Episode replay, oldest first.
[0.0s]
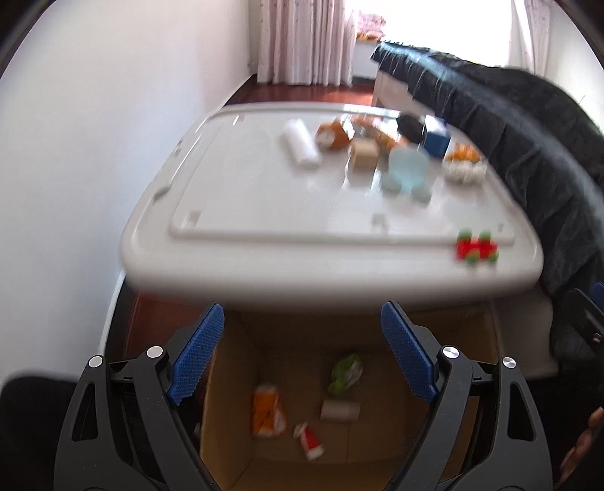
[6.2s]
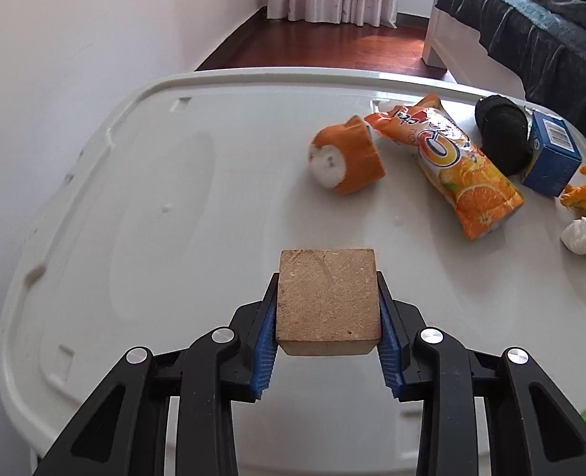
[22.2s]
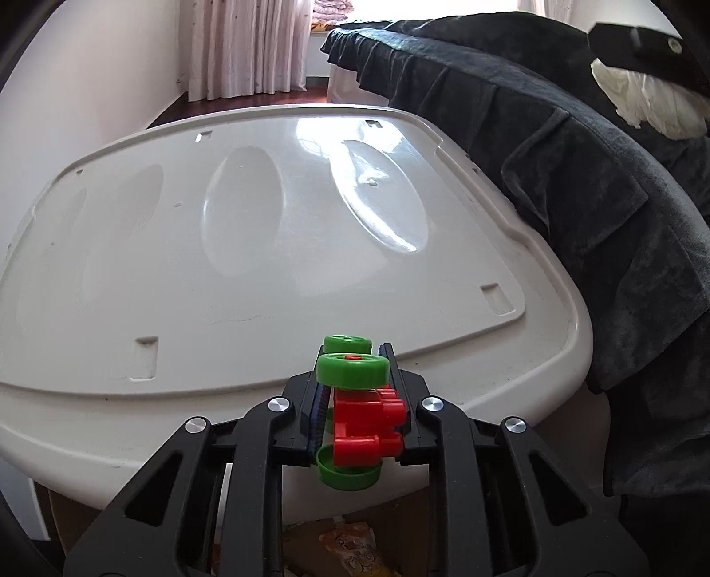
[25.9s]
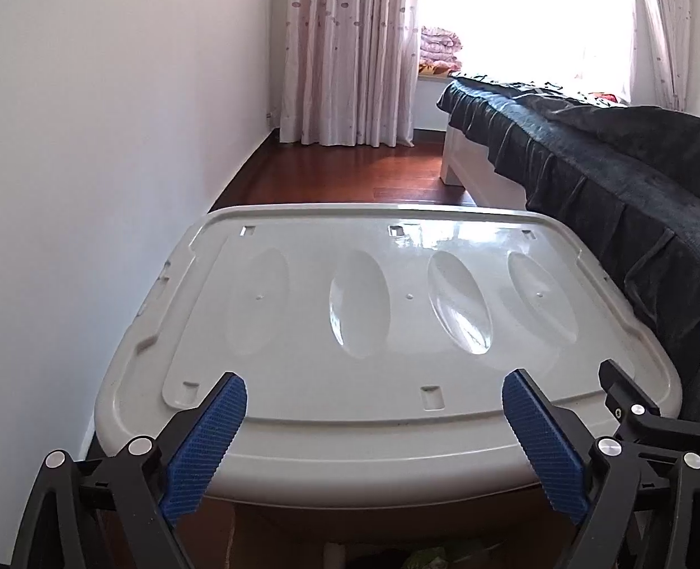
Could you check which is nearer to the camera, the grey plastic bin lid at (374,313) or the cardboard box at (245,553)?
the cardboard box
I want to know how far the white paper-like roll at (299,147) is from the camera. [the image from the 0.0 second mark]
33.7 centimetres
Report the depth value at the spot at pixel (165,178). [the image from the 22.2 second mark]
20.7 centimetres
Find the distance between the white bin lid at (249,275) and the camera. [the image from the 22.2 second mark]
15.7 centimetres
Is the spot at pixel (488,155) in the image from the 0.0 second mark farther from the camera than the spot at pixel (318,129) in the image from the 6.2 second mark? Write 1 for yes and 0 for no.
1
